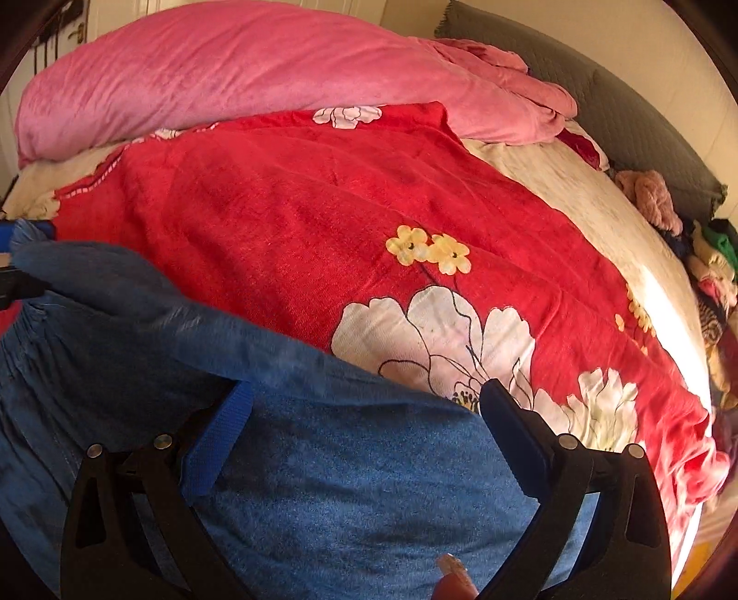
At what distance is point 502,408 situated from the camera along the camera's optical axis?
0.288 feet

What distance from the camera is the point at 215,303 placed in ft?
0.444

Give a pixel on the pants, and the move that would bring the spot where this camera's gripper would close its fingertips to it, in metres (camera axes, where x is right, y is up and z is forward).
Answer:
(350,470), offset (-0.008, -0.030, -0.030)

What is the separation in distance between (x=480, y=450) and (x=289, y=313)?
0.368 ft

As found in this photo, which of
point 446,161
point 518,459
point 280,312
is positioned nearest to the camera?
point 518,459

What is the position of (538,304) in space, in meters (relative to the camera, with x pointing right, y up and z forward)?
(0.110, -0.001, 0.158)

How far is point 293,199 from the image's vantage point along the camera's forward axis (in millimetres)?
161

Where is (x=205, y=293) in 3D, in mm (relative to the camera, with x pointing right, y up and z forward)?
(-88, 5, 137)

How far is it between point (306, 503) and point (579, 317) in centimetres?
20.7

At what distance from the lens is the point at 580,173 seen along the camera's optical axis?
62.6cm

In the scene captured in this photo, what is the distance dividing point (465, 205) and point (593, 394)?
186 millimetres

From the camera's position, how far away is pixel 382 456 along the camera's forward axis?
104 mm

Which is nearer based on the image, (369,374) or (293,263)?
(369,374)

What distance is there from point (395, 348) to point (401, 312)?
0.066ft

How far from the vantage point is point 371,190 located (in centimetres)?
21.1

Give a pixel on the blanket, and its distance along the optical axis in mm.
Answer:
(300,221), 157 mm

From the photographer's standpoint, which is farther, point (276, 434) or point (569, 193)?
point (569, 193)

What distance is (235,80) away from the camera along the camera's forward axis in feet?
0.759

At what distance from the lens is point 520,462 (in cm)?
7.0
